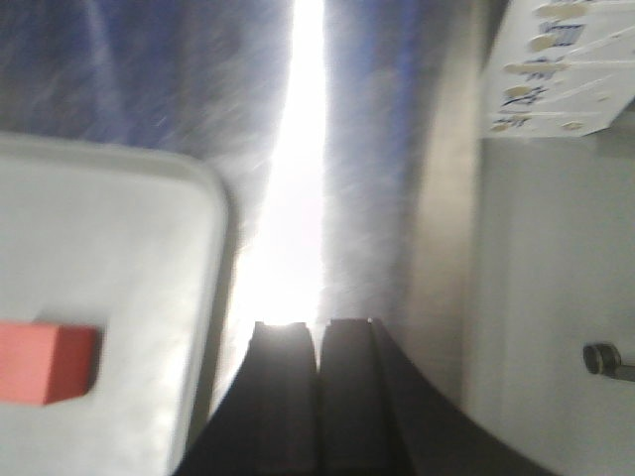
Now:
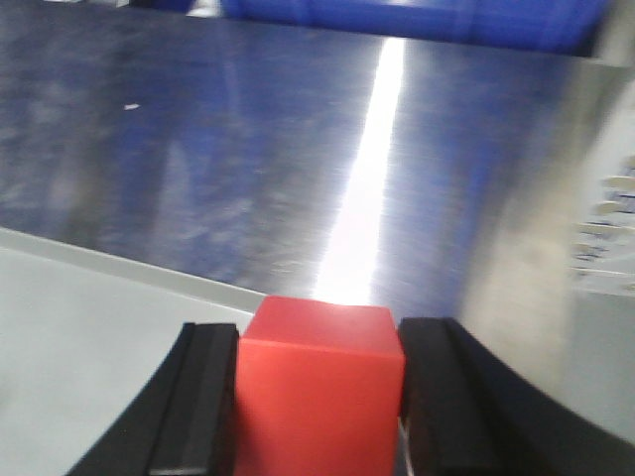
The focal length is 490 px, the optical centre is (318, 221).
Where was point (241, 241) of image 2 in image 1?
[102, 94]
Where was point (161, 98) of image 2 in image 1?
out of view
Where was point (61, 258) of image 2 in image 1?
out of view
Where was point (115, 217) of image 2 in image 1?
out of view
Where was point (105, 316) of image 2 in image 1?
out of view
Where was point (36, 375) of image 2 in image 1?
out of view
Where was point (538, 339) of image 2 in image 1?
[438, 161]
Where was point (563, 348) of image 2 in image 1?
[464, 167]
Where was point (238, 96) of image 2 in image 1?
out of view
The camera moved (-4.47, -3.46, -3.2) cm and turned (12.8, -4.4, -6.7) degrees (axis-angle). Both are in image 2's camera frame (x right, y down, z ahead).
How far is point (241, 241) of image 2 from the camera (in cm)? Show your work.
In image 1: (102, 94)
Lens distortion: small
Without the rotation = (102, 94) rotated by (-12.8, 4.4, 6.7) degrees = (161, 188)
Shift in x = 161 − 241 = -80 px
Pixels from centre = 161 − 318 = -157 px
Depth = (focal length × move right − pixels from centre × move ahead) ÷ shift = (490 × (-4.47) − (-157) × (-3.2)) ÷ (-80) = (-2190.3 − 502.4) ÷ (-80) = -2692.7 ÷ (-80) = 33.7 cm
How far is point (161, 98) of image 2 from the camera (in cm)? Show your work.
In image 1: out of view, so can't triangulate
Estimated depth ≈ 41.6 cm
